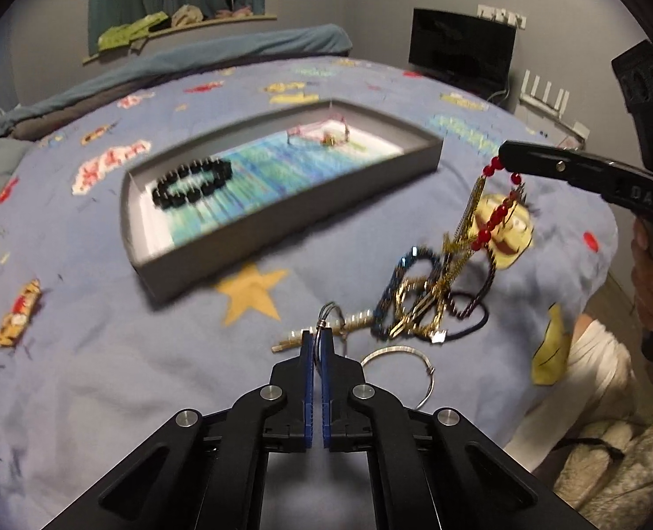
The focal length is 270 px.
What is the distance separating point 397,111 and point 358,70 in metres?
0.503

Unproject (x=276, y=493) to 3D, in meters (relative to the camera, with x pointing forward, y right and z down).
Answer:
(0.100, -0.024, 0.116)

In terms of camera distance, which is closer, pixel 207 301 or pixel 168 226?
pixel 207 301

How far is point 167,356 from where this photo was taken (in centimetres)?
13.5

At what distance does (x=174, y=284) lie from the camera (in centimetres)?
15.4

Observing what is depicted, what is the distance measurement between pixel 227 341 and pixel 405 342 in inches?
4.36

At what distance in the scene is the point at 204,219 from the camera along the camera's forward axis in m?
0.211

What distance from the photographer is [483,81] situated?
1.074m

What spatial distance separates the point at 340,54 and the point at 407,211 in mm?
1316

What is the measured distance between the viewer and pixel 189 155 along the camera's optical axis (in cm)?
27.2

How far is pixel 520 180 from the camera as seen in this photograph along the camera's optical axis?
136 millimetres

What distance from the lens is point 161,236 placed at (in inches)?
7.79

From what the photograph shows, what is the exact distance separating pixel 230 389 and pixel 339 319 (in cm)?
7.8

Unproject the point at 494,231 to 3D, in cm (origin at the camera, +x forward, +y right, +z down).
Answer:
(21.7, 15.6, -3.2)

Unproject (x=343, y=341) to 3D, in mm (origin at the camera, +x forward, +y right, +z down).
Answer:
(163, 11, 47)

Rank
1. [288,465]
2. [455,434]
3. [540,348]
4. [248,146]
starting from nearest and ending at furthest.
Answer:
[455,434] < [288,465] < [540,348] < [248,146]

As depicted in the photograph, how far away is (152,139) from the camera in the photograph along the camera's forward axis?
0.364 meters

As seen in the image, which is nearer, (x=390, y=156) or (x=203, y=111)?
(x=390, y=156)

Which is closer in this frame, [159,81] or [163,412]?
[163,412]

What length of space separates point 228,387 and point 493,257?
0.222 meters

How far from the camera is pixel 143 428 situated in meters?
0.106

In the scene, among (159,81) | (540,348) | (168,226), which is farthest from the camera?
(159,81)

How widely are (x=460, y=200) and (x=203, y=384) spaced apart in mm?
260
